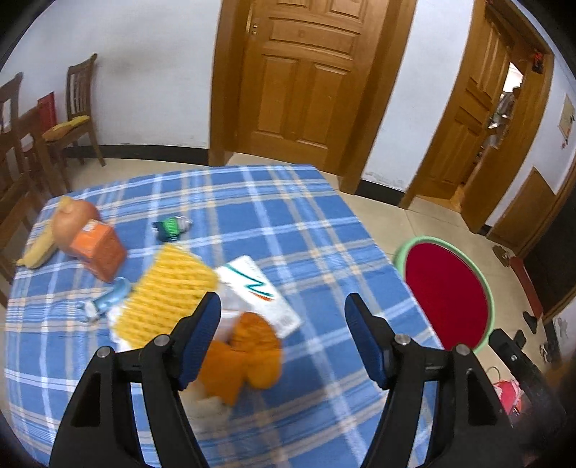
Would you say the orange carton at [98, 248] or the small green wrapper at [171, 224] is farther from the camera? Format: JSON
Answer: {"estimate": "small green wrapper"}
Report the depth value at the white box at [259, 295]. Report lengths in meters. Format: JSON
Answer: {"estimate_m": 0.192}
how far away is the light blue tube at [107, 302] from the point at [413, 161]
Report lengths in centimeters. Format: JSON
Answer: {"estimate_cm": 150.5}
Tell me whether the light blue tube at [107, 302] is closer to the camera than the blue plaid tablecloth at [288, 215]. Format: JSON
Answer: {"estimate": true}
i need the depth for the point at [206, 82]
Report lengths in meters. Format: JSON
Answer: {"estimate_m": 0.957}
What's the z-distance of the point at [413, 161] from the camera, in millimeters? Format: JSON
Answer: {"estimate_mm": 1160}
